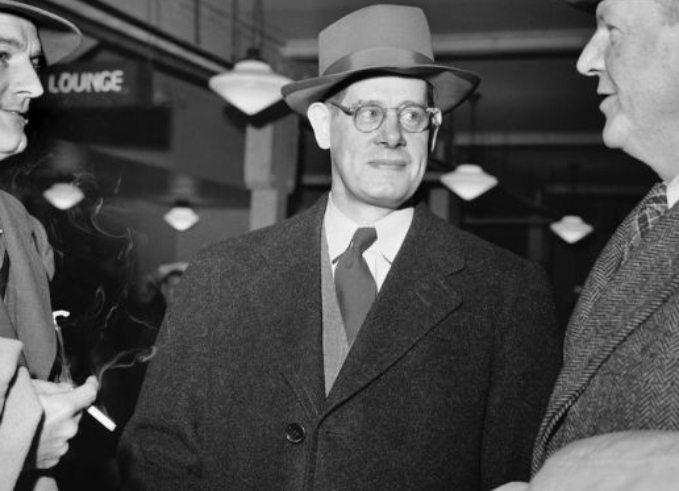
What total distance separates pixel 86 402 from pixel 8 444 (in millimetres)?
157

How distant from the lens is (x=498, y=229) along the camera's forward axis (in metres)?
30.1

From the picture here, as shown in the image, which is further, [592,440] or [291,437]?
[291,437]

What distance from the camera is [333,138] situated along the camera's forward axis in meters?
2.62

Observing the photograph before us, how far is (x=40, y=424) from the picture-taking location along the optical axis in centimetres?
165

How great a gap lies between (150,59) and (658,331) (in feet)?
26.8

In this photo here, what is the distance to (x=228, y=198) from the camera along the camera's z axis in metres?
14.5

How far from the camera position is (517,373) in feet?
7.78

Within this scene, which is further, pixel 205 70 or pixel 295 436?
pixel 205 70

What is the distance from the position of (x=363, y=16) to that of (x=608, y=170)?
68.7ft

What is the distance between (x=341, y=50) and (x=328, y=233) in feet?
1.64

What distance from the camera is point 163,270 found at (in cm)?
1036

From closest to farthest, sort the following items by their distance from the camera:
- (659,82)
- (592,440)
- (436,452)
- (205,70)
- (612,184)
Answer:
(592,440), (659,82), (436,452), (205,70), (612,184)

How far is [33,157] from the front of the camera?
4.00 metres

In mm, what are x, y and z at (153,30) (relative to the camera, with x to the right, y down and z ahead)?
(-1552, -1788, 8180)

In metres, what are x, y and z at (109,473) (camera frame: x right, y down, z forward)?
(-1.07, 1.06, 4.57)

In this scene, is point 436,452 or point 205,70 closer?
point 436,452

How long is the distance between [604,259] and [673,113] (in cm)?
34

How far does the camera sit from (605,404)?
5.71 feet

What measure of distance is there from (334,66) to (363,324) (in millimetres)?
721

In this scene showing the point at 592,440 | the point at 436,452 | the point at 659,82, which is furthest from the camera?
the point at 436,452

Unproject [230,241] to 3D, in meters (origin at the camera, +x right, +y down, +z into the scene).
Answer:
(-0.29, -0.01, 2.66)

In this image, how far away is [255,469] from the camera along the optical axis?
2332 millimetres
